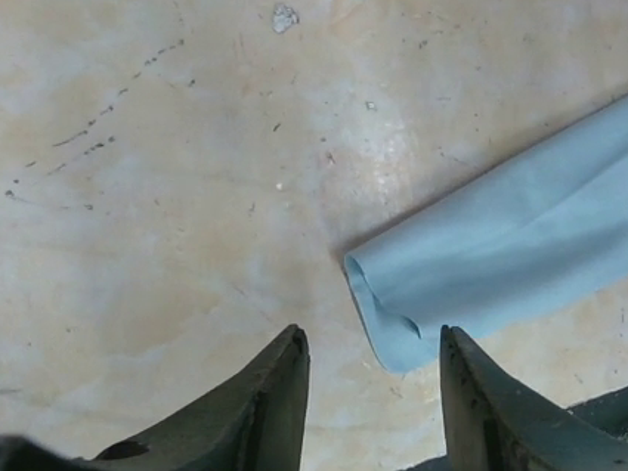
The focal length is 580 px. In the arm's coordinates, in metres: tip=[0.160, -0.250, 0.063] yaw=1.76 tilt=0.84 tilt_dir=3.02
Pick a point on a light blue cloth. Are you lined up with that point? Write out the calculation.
Light blue cloth: pixel (575, 214)
Spot straight below the gripper: (326, 312)
Offset right in the image ≈ 0.100 m
Offset up in the image ≈ 0.034 m
Image right, in the arm's axes = (cos(yaw), sin(yaw)) = (cos(1.76), sin(1.76)) = (-0.188, 0.982)
Image up, in the arm's axes = (-sin(yaw), cos(yaw)) = (-0.982, -0.188)
Move = offset right × image right + offset up × image up = 0.100 × (-0.188, 0.982) + 0.034 × (-0.982, -0.188) = (-0.052, 0.092) m
Goal = tip + move = (0.160, -0.250) + (-0.052, 0.092) = (0.108, -0.158) m
Length of the move = √((-0.052)² + 0.092²) = 0.106 m
Lined up (within 0.02 m)? 0.106 ≥ 0.02, so no
